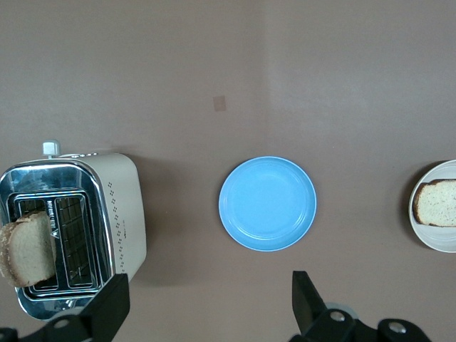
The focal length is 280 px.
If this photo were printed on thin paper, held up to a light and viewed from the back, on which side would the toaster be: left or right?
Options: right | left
right

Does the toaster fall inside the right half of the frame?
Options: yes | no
no

